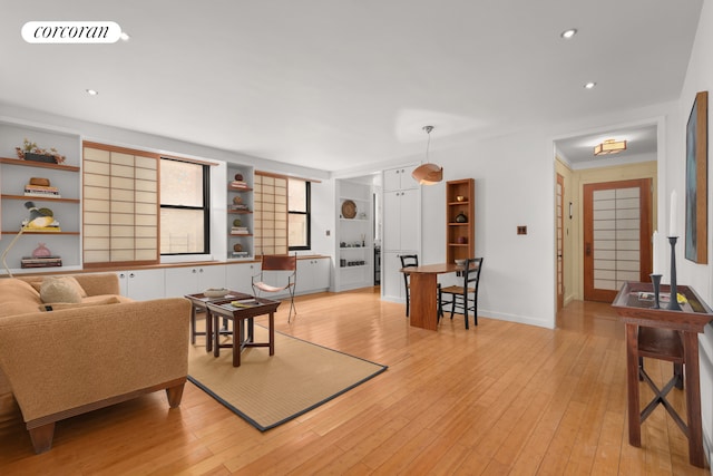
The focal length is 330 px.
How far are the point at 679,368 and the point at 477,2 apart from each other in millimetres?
2868

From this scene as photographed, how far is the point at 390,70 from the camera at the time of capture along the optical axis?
9.80ft

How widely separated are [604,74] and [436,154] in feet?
8.83

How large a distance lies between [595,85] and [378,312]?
3.93 metres

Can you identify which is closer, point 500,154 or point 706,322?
point 706,322

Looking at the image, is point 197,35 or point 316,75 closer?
point 197,35

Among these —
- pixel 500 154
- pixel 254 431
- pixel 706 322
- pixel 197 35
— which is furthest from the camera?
pixel 500 154

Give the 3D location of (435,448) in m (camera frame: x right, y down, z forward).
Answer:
(0.45, 1.20, 1.90)

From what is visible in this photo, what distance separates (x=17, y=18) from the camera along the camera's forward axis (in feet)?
7.50

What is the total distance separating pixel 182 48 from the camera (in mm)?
2607

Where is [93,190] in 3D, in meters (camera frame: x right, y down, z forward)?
(-3.58, -0.65, 4.52)

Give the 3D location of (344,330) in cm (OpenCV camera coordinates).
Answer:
(-15, 119, 430)

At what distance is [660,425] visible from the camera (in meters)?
2.13

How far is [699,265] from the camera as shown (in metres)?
2.25

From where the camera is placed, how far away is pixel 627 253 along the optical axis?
5.76m

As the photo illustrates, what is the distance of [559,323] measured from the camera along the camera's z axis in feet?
15.1

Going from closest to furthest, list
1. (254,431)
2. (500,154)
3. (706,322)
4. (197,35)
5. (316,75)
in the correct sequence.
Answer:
(706,322), (254,431), (197,35), (316,75), (500,154)

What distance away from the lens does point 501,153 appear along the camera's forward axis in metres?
4.85

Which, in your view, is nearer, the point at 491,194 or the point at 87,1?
the point at 87,1

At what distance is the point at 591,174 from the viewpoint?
609 centimetres

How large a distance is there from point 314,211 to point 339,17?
5.48 metres

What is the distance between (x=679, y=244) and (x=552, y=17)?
9.03 ft

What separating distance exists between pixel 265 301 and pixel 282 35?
2.33 m
